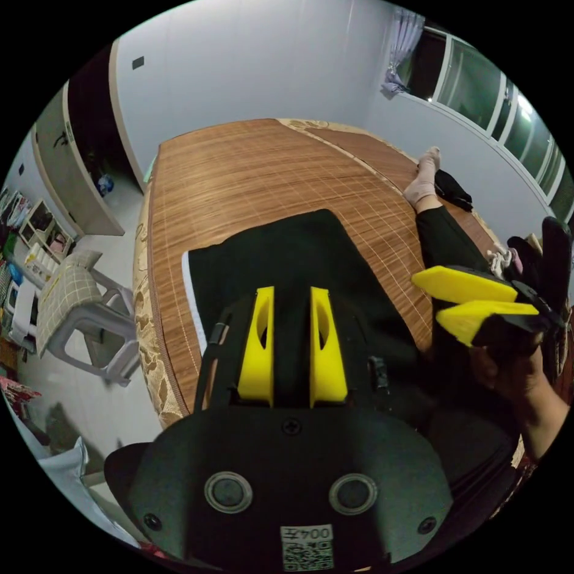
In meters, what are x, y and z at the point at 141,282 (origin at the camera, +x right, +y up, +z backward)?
(-0.334, 0.013, -0.313)

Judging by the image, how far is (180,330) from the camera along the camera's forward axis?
0.269 meters

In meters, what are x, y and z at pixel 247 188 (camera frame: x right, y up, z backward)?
(-0.126, 0.310, -0.487)

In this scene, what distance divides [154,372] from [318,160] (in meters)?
0.898

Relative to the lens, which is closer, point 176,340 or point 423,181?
point 176,340

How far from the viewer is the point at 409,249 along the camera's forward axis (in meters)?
0.431

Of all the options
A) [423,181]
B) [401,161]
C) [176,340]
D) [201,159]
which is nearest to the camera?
[176,340]

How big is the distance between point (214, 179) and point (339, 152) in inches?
26.14

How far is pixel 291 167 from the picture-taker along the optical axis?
1.902ft

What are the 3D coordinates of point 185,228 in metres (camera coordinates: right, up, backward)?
(-0.263, 0.152, -0.387)

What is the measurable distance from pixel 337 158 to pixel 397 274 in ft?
2.162

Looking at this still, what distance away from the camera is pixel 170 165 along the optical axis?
1.928 feet

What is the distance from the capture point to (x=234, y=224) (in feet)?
1.327

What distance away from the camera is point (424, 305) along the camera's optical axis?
0.350 meters

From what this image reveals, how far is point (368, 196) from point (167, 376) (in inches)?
29.72

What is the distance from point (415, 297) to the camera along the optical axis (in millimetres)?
357

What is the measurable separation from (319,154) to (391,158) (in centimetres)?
62.0

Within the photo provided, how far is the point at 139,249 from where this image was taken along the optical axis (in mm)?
357

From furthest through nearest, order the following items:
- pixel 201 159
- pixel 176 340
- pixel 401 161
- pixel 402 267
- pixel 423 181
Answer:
pixel 401 161
pixel 201 159
pixel 423 181
pixel 402 267
pixel 176 340

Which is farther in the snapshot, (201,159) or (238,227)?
(201,159)

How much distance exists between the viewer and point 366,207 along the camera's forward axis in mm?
495

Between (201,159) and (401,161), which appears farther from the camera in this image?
(401,161)

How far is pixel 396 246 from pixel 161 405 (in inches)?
26.18
